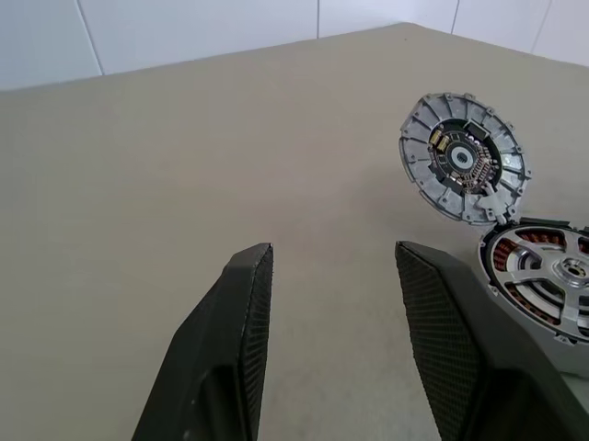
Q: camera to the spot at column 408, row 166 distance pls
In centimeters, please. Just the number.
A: 20.5
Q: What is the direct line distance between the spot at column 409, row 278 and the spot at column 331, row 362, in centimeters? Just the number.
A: 9.9
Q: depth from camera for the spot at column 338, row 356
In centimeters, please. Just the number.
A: 18.0
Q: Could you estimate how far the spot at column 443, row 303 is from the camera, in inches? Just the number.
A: 2.8
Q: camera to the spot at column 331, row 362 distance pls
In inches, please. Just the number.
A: 7.0
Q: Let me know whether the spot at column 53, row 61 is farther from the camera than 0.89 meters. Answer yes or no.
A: No.
